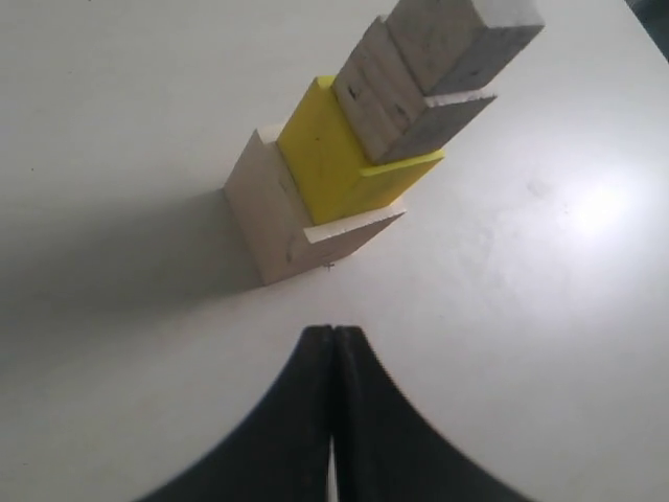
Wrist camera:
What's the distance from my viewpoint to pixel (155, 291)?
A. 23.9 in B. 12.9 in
B
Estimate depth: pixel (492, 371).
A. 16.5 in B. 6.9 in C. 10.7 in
A
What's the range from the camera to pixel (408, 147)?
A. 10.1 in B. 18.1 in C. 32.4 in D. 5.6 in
A
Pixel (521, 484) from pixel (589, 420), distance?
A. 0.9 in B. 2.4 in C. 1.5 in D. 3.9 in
D
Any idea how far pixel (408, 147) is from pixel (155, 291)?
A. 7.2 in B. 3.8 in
A
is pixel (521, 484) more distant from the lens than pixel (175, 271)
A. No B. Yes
B
